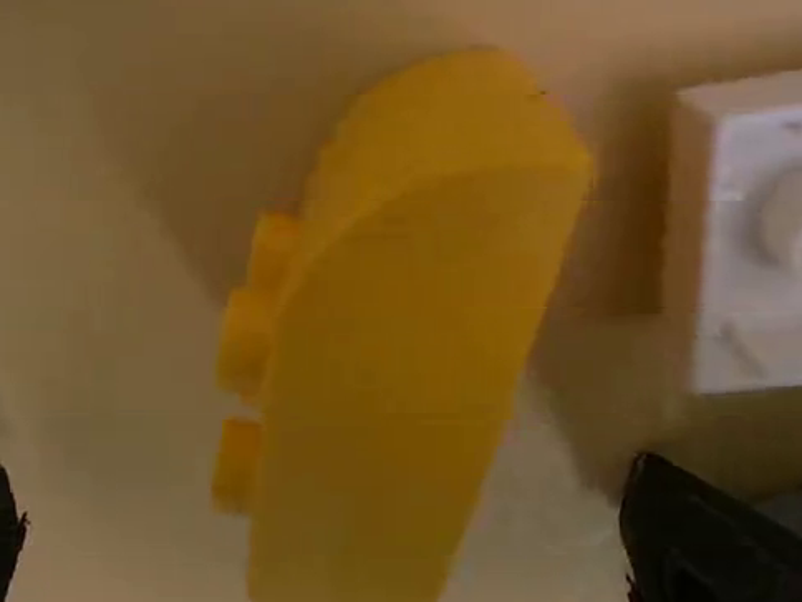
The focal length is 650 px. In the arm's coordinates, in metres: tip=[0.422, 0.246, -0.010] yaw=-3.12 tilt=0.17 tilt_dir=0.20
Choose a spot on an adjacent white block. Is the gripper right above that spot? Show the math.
Adjacent white block: at (766, 244)
Where the gripper would land: (319, 495)
Gap right in the picture ≈ 0.046 m
Gap up in the picture ≈ 0.046 m
Picture right, in the arm's axes = (cos(yaw), sin(yaw)) = (cos(-3.12), sin(-3.12)) = (-1.000, -0.022)
Picture up, in the arm's axes = (-sin(yaw), cos(yaw)) = (0.022, -1.000)
Move = gap right × picture right + gap up × picture up = 0.046 × (-1.000, -0.022) + 0.046 × (0.022, -1.000) = (-0.045, -0.047) m
Target = tip + move = (0.422, 0.246) + (-0.045, -0.047) = (0.377, 0.199) m
Length of the move = √((-0.045)² + (-0.047)²) = 0.065 m
Lined up (within 0.02 m)? 0.065 ≥ 0.02, so no
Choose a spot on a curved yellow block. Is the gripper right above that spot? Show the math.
Curved yellow block: at (410, 368)
Where the gripper would land: (319, 495)
Gap right in the picture ≈ 0.011 m
Gap up in the picture ≈ 0.043 m
Picture right, in the arm's axes = (cos(yaw), sin(yaw)) = (cos(-3.12), sin(-3.12)) = (-1.000, -0.022)
Picture up, in the arm's axes = (-sin(yaw), cos(yaw)) = (0.022, -1.000)
Move = gap right × picture right + gap up × picture up = 0.011 × (-1.000, -0.022) + 0.043 × (0.022, -1.000) = (-0.010, -0.043) m
Target = tip + move = (0.422, 0.246) + (-0.010, -0.043) = (0.412, 0.203) m
Length of the move = √((-0.010)² + (-0.043)²) = 0.044 m
Lined up (within 0.02 m)? 0.044 ≥ 0.02, so no
